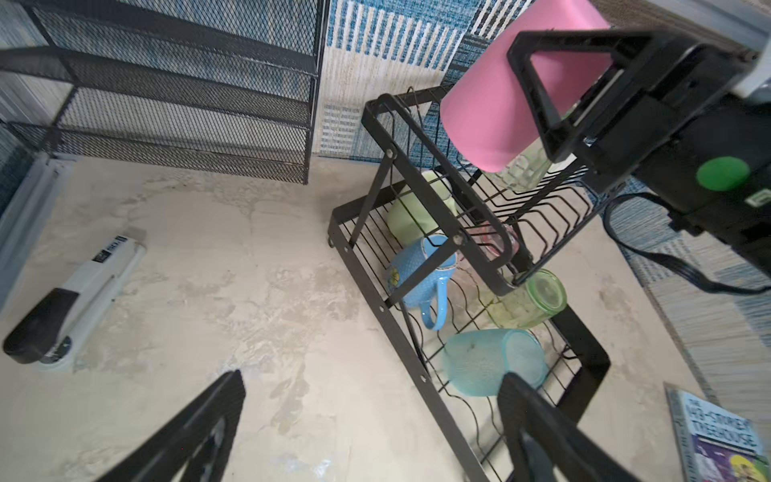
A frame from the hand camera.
Which way to the pale green mug seen at 405,229 from the tool tip, left or right? -> Right.
how far forward along the gripper's pointing direction is the pale green mug seen at 405,229 relative to the finger tips
Use centimeters. Roughly is fine. -> 35 cm.
Out of the pink tumbler and the cup seen at 486,354, which is closer to the end effector? -> The pink tumbler.
